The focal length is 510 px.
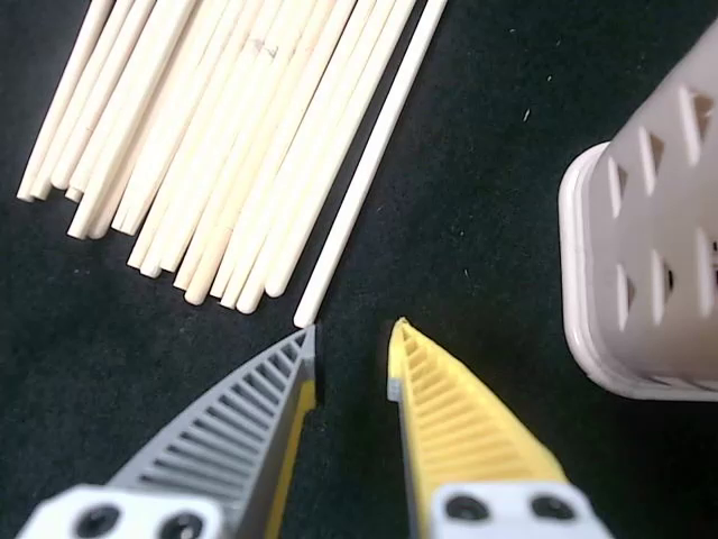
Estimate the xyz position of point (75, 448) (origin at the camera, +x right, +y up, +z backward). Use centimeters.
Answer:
(-7.8, -5.3, -14.6)

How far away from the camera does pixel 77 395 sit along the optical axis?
14.9 cm

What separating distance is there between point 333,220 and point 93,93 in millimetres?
88

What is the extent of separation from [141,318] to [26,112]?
0.264 ft

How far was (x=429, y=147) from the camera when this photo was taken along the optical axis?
0.515ft

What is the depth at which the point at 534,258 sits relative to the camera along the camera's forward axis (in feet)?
0.487

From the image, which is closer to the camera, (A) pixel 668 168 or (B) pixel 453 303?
(A) pixel 668 168

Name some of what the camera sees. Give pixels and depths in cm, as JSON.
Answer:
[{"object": "beige slotted basket", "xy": [662, 225], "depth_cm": 9.9}]

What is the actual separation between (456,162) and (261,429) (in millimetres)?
99

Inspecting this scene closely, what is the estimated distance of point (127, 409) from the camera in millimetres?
148

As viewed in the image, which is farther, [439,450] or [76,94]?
[76,94]

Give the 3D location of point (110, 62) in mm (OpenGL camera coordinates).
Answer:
(-76, 65, -166)

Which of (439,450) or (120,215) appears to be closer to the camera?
(439,450)

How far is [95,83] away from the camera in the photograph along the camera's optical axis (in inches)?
6.48

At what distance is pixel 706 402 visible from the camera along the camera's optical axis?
0.139 metres

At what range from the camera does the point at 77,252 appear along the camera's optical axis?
0.158m

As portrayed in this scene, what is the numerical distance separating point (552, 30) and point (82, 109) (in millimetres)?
152

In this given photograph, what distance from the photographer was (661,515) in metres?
0.134
